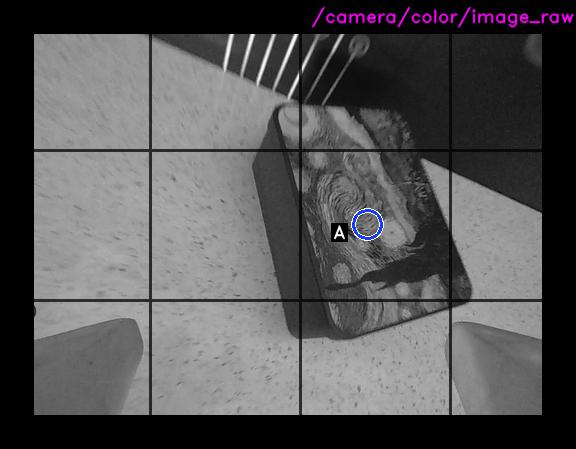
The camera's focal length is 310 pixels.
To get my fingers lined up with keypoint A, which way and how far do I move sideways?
From here, 53 millimeters right.
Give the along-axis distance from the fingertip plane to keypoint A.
It's 129 millimeters.
